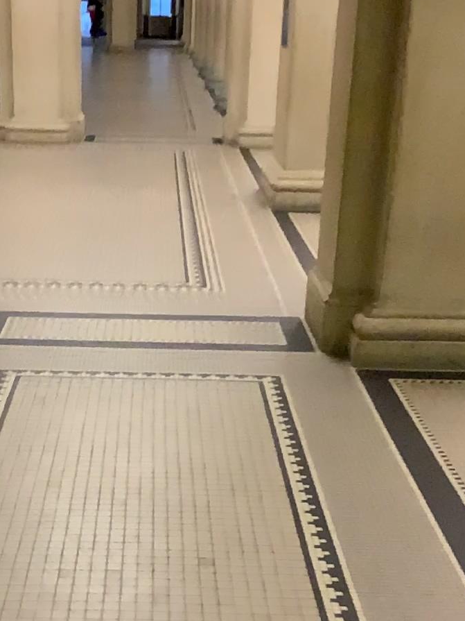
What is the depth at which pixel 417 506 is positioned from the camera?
3.54 m

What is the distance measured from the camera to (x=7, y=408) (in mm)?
4215

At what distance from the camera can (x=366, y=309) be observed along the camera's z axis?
5031mm

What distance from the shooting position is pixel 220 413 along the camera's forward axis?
427cm

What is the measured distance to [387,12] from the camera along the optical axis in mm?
4771

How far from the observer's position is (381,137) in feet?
15.9

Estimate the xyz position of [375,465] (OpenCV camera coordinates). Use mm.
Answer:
(500, 539, 3865)

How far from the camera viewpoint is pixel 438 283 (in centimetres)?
500

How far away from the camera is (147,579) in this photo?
2.99m

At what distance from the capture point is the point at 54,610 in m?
2.80
